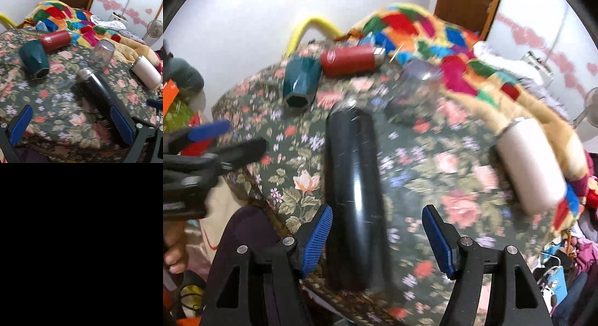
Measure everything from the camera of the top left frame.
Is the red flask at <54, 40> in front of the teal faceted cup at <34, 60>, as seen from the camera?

no

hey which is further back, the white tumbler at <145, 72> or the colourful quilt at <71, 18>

the colourful quilt

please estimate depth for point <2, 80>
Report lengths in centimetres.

about 23.1 cm

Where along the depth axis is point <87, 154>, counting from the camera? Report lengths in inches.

about 10.0 in

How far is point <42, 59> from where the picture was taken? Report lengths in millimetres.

about 196 mm

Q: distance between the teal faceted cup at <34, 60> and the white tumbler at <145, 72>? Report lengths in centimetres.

about 37.5 cm

